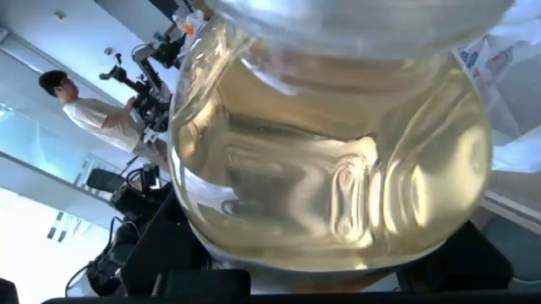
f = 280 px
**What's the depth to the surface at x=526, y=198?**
Its depth is about 0.422 m.

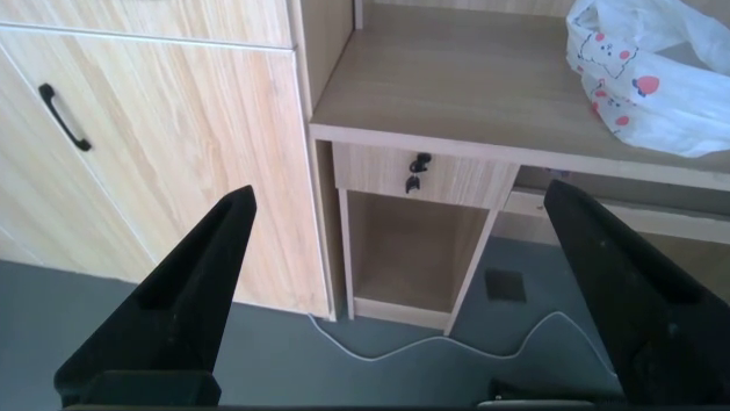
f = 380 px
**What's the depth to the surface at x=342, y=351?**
Its depth is about 1.050 m.

